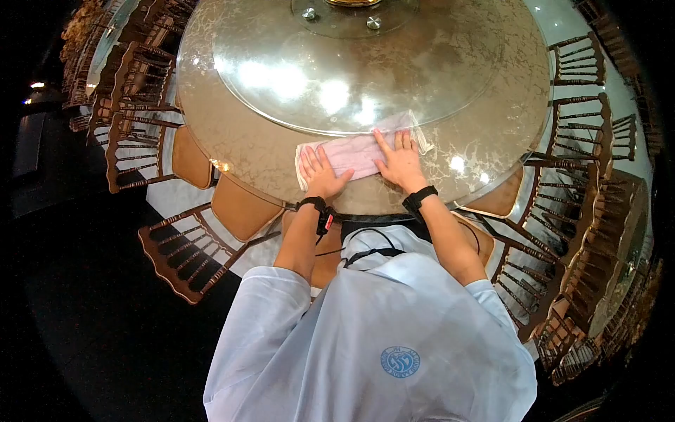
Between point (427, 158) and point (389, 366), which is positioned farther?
point (427, 158)

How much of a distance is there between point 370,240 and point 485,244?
726 mm

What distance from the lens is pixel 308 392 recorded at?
0.460ft

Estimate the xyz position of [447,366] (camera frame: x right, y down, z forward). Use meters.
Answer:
(0.122, 0.185, 0.169)

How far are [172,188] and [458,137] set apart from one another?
70.64 inches

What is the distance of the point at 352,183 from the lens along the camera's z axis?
582mm

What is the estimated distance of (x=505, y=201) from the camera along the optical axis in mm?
825

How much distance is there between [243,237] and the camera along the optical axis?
37.81 inches

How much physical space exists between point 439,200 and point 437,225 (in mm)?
58

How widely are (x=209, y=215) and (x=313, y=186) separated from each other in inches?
43.51

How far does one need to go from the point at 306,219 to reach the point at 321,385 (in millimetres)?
302

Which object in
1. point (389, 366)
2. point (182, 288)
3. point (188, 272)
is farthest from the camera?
point (188, 272)

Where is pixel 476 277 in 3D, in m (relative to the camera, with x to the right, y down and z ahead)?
(0.227, 0.124, 0.292)

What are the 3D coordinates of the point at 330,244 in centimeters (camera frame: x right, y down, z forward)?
(-4.1, 18.8, 96.1)

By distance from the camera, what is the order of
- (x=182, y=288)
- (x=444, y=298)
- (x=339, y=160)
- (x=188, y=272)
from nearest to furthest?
1. (x=444, y=298)
2. (x=339, y=160)
3. (x=182, y=288)
4. (x=188, y=272)

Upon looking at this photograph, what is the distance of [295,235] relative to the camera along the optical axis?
38.0 cm

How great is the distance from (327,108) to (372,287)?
0.48m

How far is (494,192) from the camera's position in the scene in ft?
2.75

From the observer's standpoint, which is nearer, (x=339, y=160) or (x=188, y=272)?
(x=339, y=160)

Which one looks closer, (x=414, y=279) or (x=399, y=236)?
(x=414, y=279)

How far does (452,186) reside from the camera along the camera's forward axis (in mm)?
547

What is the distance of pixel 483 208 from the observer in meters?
0.86

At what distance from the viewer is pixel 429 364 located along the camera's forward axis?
7.03 inches
